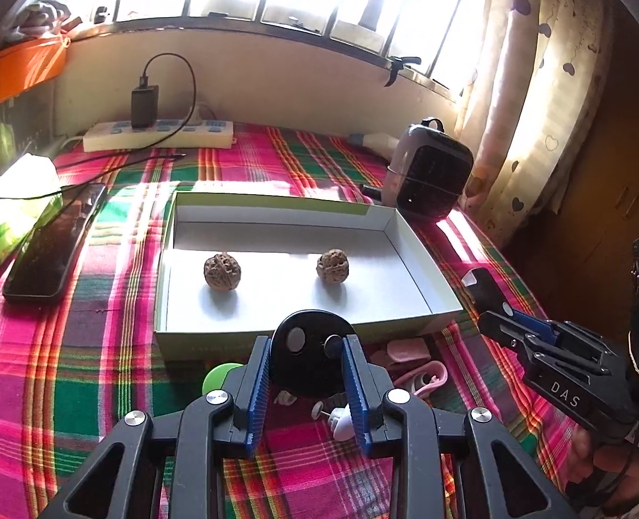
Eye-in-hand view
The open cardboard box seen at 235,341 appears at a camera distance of 15.0 centimeters.
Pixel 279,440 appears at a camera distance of 13.9 centimeters.
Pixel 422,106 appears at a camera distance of 57.9 centimeters.
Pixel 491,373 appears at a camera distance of 22.4 centimeters.
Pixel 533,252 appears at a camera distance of 82.4 centimeters.
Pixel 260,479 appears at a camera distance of 11.8 centimeters.
